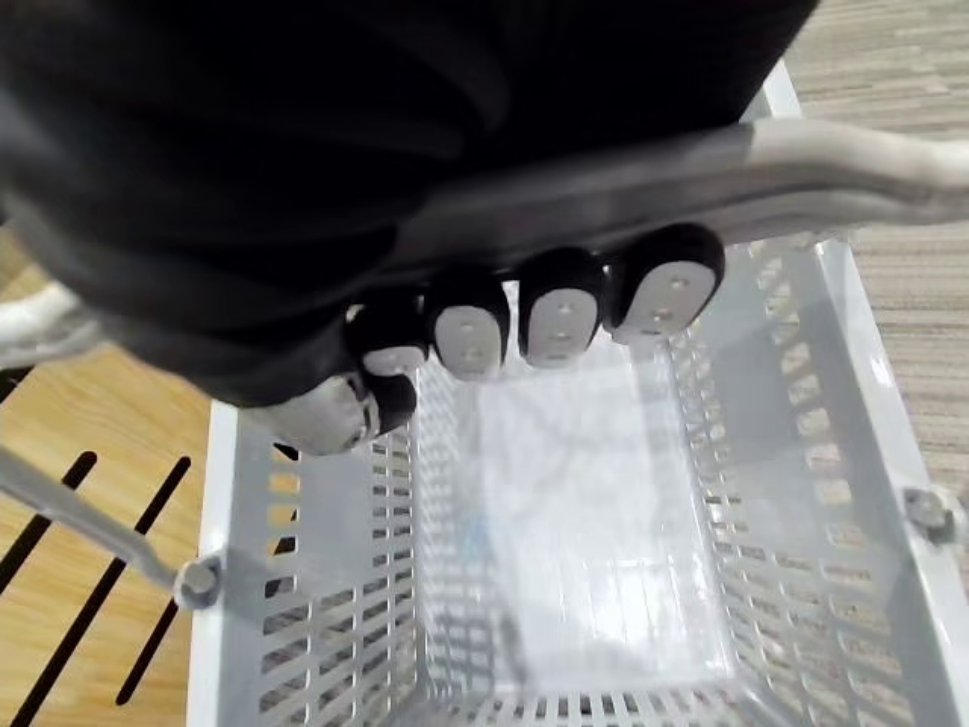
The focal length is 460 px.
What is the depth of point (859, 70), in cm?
82.0
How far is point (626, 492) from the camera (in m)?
0.321
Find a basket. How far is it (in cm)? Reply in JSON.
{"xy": [682, 533], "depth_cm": 30.5}
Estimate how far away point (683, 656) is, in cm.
27.8
